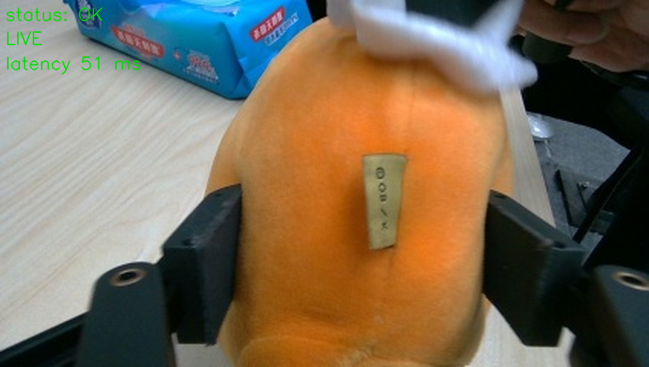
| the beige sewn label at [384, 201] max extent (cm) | 2.0 |
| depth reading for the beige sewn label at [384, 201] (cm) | 7.1 |
